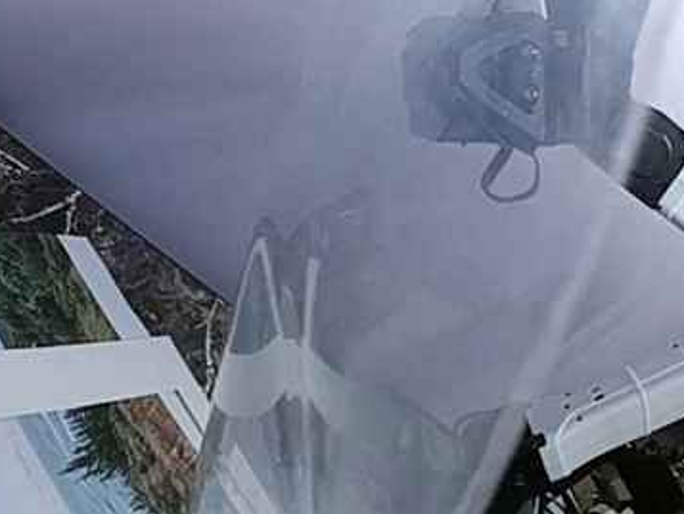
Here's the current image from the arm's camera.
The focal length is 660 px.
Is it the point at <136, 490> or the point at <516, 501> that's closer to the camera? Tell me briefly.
The point at <136, 490>, I think.
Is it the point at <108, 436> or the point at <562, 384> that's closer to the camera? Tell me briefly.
The point at <108, 436>, I think.
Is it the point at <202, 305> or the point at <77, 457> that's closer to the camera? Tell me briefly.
The point at <77, 457>, I think.
